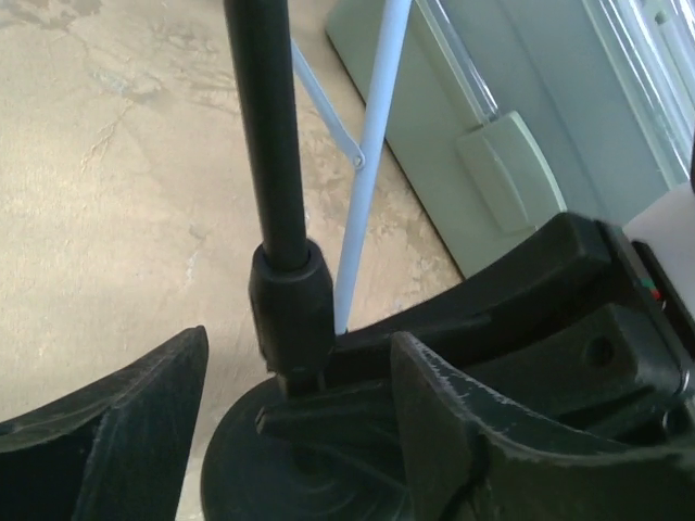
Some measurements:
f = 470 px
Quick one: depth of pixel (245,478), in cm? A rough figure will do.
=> Approximately 21 centimetres.
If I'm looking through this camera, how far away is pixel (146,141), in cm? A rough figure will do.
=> I'd say 31 centimetres.
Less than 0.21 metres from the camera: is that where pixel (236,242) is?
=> no
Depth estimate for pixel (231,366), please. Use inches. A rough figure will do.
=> I'd say 12 inches.
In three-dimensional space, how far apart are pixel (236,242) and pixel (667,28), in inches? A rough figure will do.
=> ~14 inches
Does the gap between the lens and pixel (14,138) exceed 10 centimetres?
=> yes
